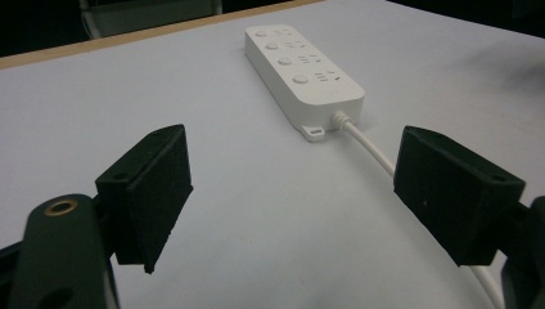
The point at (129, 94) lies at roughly 30.0 cm from the camera.
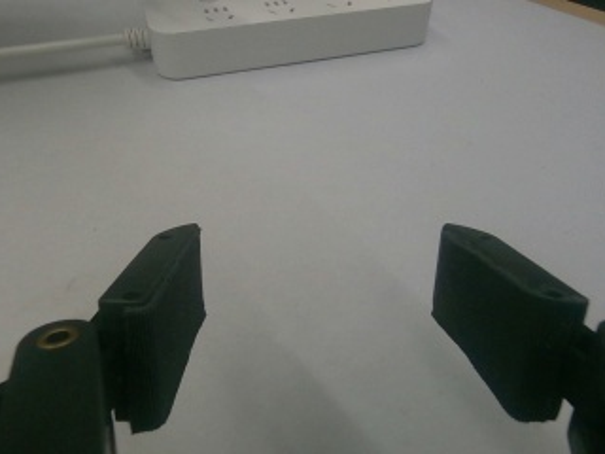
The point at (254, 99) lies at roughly 25.1 cm from the camera.
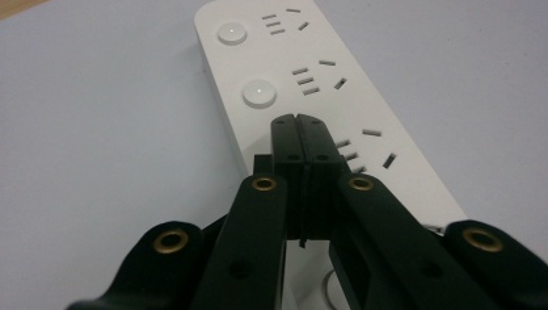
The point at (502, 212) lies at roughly 13.2 cm from the camera.
